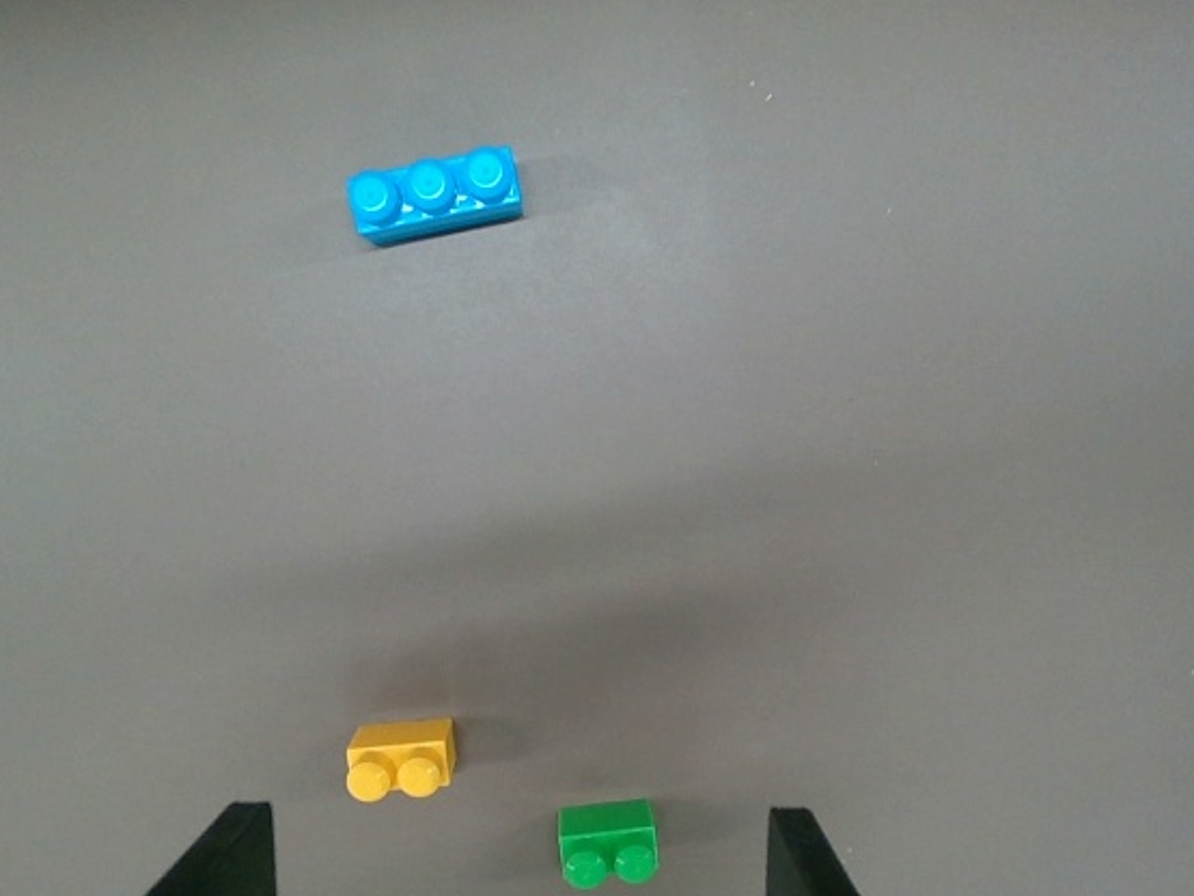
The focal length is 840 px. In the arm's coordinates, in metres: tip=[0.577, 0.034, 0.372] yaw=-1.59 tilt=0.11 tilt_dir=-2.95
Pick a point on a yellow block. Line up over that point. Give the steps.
Yellow block: at (401, 761)
Where the gripper would land: (548, 492)
Gap right in the picture ≈ -0.095 m
Gap up in the picture ≈ -0.160 m
Picture right, in the arm's axes = (cos(yaw), sin(yaw)) = (cos(-1.59), sin(-1.59)) = (-0.019, -1.000)
Picture up, in the arm's axes = (-sin(yaw), cos(yaw)) = (1.000, -0.019)
Move = gap right × picture right + gap up × picture up = -0.095 × (-0.019, -1.000) + (-0.160) × (1.000, -0.019) = (-0.158, 0.098) m
Target = tip + move = (0.577, 0.034) + (-0.158, 0.098) = (0.419, 0.132) m
Distance to move = √((-0.158)² + 0.098²) = 0.186 m
Lined up already (within 0.02 m)? 0.186 ≥ 0.02, so no
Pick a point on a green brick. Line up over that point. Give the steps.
Green brick: at (608, 843)
Where the gripper would land: (548, 492)
Gap right in the picture ≈ 0.034 m
Gap up in the picture ≈ -0.224 m
Picture right, in the arm's axes = (cos(yaw), sin(yaw)) = (cos(-1.59), sin(-1.59)) = (-0.019, -1.000)
Picture up, in the arm's axes = (-sin(yaw), cos(yaw)) = (1.000, -0.019)
Move = gap right × picture right + gap up × picture up = 0.034 × (-0.019, -1.000) + (-0.224) × (1.000, -0.019) = (-0.225, -0.030) m
Target = tip + move = (0.577, 0.034) + (-0.225, -0.030) = (0.352, 0.004) m
Distance to move = √((-0.225)² + (-0.030)²) = 0.227 m
Lined up already (within 0.02 m)? 0.227 ≥ 0.02, so no
